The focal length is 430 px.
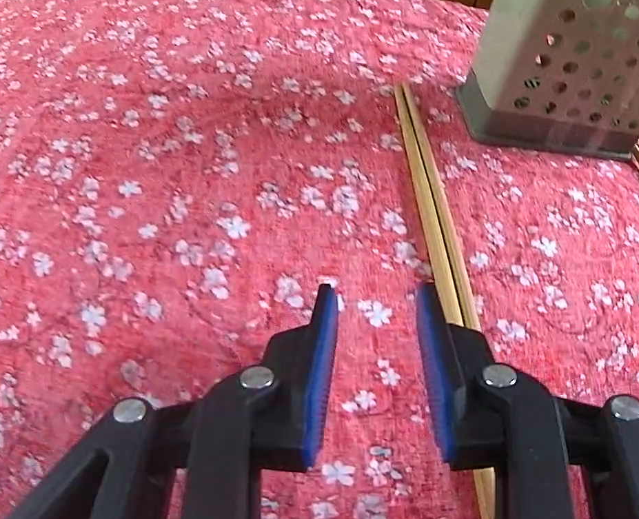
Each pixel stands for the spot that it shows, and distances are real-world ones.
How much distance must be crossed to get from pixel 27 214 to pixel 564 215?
277 millimetres

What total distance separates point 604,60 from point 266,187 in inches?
7.43

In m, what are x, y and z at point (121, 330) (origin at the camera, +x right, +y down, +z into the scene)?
(-0.077, 0.030, 0.152)

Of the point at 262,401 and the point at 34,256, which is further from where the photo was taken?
the point at 34,256

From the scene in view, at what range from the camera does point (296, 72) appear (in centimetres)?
24.3

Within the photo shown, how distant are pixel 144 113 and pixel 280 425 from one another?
7.87 inches

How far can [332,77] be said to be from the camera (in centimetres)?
24.3

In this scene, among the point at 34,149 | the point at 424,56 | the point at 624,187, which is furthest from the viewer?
the point at 424,56

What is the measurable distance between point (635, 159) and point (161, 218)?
0.304 m

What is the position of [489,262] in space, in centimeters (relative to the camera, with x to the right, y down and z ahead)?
(7.7, 0.3, 18.3)

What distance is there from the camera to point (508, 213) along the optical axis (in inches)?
7.81

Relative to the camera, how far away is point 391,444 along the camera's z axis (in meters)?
0.139

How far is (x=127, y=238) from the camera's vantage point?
173 mm

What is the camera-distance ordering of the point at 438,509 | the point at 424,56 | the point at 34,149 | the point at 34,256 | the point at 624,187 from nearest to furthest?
the point at 438,509 < the point at 34,256 < the point at 34,149 < the point at 624,187 < the point at 424,56

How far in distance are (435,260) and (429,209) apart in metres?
0.027

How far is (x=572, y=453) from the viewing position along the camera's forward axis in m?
0.064

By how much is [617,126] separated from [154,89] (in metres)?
0.289

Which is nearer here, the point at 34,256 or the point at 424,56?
the point at 34,256

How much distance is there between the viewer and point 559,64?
175 millimetres

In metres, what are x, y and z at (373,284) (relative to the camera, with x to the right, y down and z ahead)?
(0.022, 0.010, 0.173)

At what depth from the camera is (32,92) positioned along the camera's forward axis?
0.217 meters

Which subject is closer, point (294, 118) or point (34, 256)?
point (34, 256)

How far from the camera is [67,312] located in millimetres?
152
